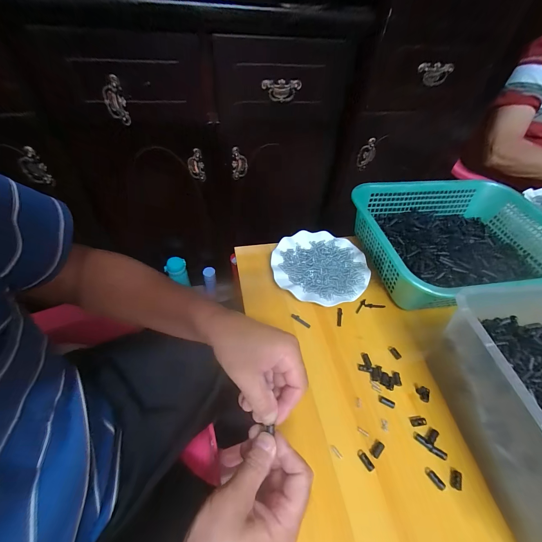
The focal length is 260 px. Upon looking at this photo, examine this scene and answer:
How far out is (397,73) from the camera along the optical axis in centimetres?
58.3

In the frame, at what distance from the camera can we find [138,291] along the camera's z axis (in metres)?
0.322

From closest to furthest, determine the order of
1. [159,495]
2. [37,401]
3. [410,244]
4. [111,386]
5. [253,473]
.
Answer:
1. [253,473]
2. [37,401]
3. [159,495]
4. [111,386]
5. [410,244]

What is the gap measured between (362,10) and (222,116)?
0.382m

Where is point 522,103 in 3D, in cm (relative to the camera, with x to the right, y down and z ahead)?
(73.5, -48.9, 77.3)

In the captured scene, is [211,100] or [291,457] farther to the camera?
[211,100]

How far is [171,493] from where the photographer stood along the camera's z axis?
14.69 inches

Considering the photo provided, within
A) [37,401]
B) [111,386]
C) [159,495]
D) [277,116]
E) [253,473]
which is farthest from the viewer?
[277,116]

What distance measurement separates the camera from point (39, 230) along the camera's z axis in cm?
30.8

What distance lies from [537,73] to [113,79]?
1.066 m

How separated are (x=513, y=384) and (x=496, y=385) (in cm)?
13.1

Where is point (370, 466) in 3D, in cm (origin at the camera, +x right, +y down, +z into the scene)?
(11.9, 23.4, 31.6)

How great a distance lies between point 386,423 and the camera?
0.353 metres

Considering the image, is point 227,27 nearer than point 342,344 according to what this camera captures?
No

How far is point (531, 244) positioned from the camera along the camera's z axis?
1.833ft

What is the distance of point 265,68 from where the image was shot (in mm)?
555

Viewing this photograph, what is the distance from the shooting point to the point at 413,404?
0.370 meters

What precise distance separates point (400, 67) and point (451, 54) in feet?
0.403

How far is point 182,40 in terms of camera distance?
490mm

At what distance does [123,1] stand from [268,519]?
0.752 meters

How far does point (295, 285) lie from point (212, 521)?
1.096ft

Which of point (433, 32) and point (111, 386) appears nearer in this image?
point (111, 386)

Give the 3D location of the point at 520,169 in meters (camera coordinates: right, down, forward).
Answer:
(0.724, -0.295, 0.767)
